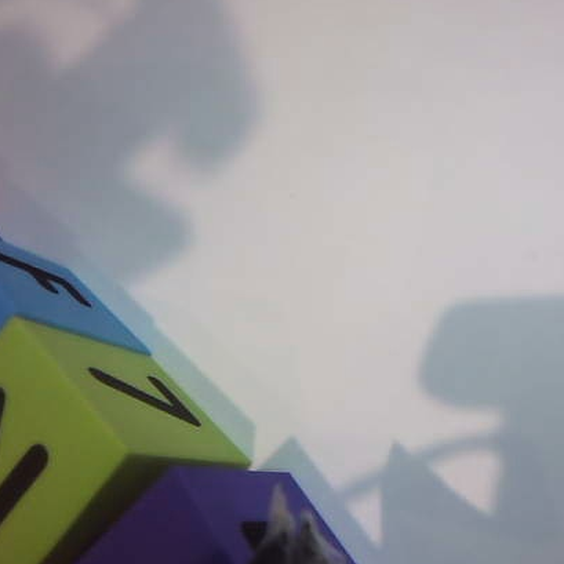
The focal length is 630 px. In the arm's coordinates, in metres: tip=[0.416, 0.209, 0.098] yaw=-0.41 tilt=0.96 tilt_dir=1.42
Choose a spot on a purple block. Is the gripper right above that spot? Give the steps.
Purple block: at (178, 552)
Going straight down, the gripper lands at: (407, 531)
Error right in the image ≈ -0.029 m
Error up in the image ≈ -0.004 m
Image right, in the arm's axes = (cos(yaw), sin(yaw)) = (cos(-0.41), sin(-0.41)) = (0.917, -0.399)
Image up, in the arm's axes = (-sin(yaw), cos(yaw)) = (0.399, 0.917)
Move = error right × image right + error up × image up = -0.029 × (0.917, -0.399) + (-0.004) × (0.399, 0.917) = (-0.028, 0.008) m
Target = tip + move = (0.416, 0.209) + (-0.028, 0.008) = (0.388, 0.217) m
Length of the move = √((-0.028)² + 0.008²) = 0.029 m
Lined up (within 0.02 m)? 0.029 ≥ 0.02, so no
